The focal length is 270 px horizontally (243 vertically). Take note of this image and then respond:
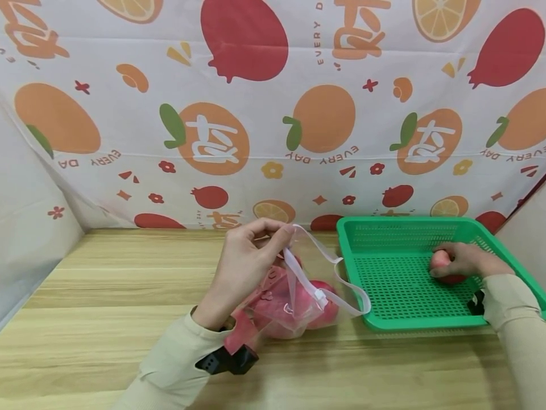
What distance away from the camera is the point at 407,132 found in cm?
47.5

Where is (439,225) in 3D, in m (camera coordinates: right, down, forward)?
(0.400, 0.055, 0.603)

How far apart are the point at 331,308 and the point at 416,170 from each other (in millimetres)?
367

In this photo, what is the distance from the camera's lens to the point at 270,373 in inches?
16.71

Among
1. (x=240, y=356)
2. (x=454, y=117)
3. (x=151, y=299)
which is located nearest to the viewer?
(x=240, y=356)

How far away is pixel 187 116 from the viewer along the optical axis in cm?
46.0

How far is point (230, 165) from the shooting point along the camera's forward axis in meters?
0.53

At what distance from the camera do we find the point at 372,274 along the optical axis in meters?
0.57

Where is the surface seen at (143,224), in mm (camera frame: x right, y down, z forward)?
(-301, 51, 674)

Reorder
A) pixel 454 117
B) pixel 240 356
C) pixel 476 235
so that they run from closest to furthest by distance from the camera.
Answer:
1. pixel 240 356
2. pixel 454 117
3. pixel 476 235

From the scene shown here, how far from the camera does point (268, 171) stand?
53.7cm

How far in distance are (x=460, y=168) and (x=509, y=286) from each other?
0.970ft

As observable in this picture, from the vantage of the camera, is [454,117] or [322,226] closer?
[454,117]

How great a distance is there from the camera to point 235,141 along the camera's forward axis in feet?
1.61

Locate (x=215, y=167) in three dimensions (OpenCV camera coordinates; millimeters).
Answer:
(-107, -81, 531)

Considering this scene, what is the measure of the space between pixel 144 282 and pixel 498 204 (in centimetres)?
82.7

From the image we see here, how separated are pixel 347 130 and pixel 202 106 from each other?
9.75 inches

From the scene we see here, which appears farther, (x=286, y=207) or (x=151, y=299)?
(x=286, y=207)

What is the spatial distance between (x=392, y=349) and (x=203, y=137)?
52.9cm

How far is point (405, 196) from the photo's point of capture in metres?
0.60

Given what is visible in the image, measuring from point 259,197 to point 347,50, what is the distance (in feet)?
1.13

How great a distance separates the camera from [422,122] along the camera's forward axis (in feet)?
1.52
